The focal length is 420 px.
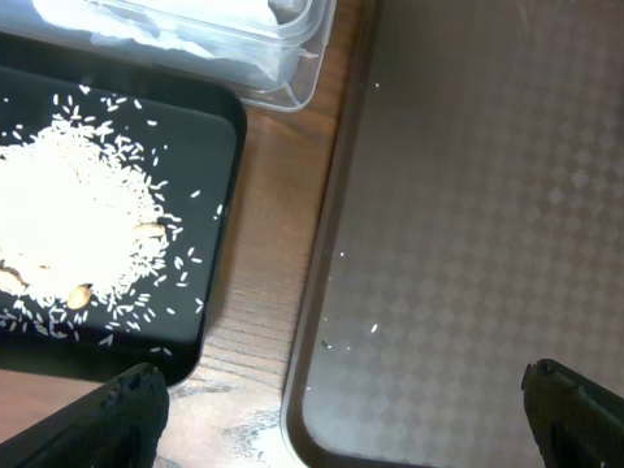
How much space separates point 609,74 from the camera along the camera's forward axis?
32.0 cm

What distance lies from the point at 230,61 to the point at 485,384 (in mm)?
288

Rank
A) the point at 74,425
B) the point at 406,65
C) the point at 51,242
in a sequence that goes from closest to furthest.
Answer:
the point at 74,425, the point at 51,242, the point at 406,65

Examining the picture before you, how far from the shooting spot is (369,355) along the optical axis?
301mm

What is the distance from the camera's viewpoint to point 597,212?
0.32 m

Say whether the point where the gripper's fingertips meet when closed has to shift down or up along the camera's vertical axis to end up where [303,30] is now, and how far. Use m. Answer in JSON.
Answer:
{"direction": "up", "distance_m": 0.131}

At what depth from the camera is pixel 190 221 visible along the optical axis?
294mm

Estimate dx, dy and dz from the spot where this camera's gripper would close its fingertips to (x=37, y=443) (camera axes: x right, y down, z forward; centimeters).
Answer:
(-4.5, -0.4, -3.2)

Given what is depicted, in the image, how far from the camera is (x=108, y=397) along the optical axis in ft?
0.26

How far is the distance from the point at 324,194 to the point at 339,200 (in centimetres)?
1.2

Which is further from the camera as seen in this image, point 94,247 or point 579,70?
point 579,70

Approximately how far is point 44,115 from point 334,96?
0.634 ft

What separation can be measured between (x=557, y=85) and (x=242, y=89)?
24.2 centimetres

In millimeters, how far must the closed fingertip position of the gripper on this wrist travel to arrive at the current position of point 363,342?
213

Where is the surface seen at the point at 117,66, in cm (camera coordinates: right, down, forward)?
(-12.2, -10.5, 27.4)

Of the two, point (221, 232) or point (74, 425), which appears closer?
point (74, 425)

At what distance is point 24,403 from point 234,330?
0.460 feet

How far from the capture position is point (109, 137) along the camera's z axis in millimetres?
291

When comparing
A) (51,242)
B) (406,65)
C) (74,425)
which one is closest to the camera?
(74,425)

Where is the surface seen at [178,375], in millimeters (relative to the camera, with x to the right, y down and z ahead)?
(-86, 92, 281)

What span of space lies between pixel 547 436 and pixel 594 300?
0.29m

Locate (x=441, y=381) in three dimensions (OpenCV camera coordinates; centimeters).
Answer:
(9.6, 10.9, 30.4)

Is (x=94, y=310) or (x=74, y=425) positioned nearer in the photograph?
(x=74, y=425)

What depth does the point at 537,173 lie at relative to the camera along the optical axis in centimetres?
31.4

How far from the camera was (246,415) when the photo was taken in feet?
0.96

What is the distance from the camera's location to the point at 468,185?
31.0cm

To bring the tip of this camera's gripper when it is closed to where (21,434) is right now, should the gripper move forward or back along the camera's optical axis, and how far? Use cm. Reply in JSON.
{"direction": "back", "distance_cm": 2.9}
